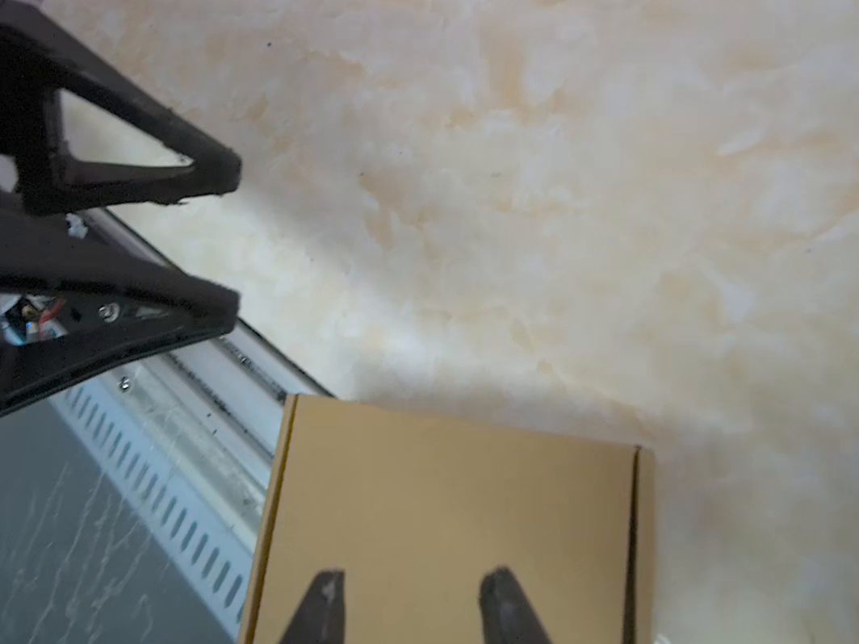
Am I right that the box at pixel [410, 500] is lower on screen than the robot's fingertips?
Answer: no
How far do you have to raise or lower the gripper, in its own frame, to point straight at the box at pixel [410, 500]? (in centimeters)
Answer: down by 7.5
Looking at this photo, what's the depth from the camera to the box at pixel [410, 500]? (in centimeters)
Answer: 21.3
